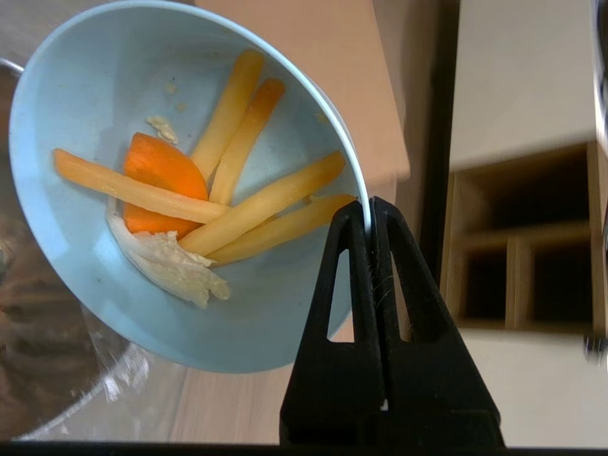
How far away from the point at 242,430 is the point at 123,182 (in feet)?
1.94

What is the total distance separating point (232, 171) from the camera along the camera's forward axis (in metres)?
0.15

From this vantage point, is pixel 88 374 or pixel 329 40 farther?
pixel 329 40

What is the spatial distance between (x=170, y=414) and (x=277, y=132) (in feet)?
1.73

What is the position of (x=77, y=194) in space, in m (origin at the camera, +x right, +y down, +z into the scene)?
(-0.083, -0.012, 0.155)

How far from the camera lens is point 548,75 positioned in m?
0.80

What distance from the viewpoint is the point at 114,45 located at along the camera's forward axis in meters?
0.13

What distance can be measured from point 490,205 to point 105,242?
3.178ft

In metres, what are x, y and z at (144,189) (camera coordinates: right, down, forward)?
(-0.056, -0.014, 0.148)

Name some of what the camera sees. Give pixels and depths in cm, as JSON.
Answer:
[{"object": "dish", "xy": [87, 154], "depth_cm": 15.2}]

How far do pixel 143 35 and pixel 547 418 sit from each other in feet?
2.53

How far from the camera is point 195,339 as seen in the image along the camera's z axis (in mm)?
158

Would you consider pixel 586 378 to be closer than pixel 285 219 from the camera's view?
No

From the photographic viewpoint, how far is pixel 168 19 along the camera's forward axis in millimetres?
117

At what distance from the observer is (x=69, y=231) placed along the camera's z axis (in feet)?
0.50

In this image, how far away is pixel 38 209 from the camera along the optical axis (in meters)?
0.14

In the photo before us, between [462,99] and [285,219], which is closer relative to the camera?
[285,219]

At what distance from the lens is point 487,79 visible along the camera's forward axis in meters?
0.93
